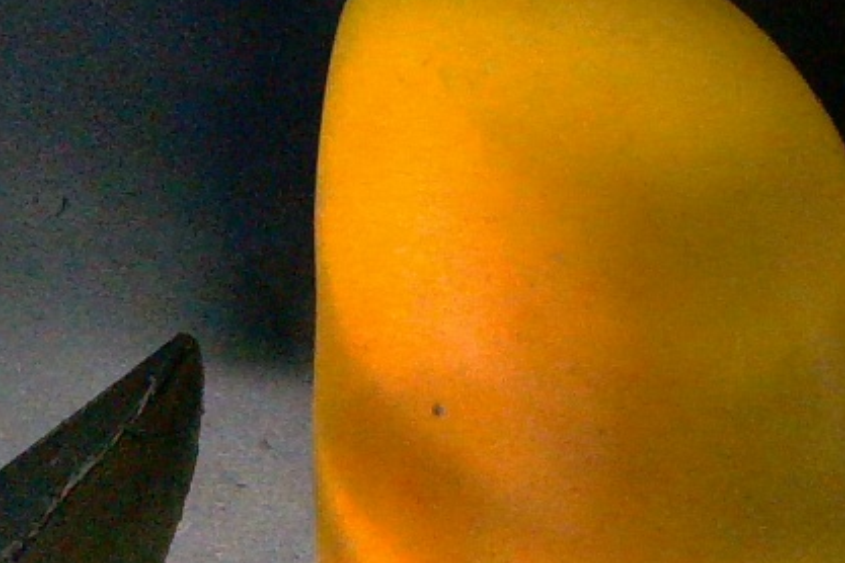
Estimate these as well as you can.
distance, fingertips to the mango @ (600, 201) (centimeters): 3.8
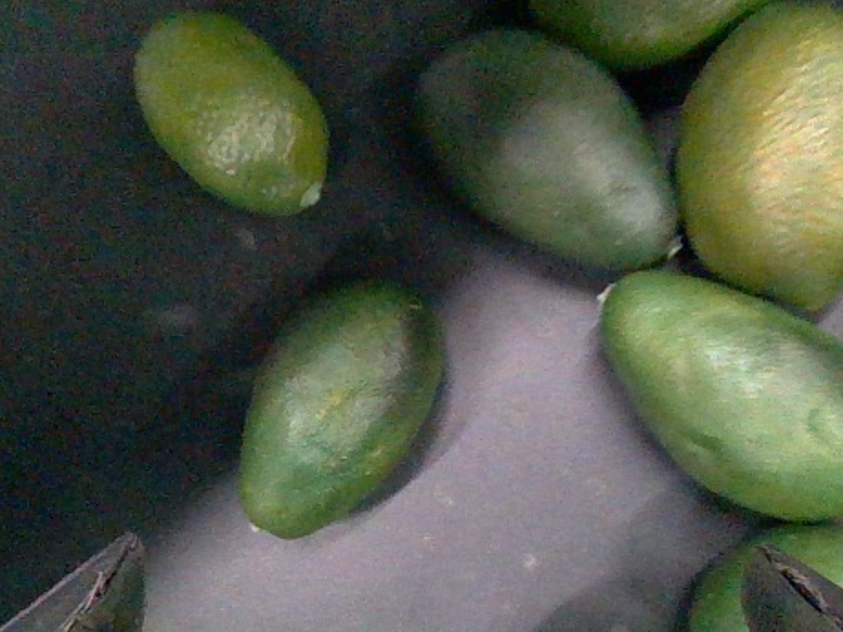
distance, fingertips to the dark green avocado (centimeters): 12.8
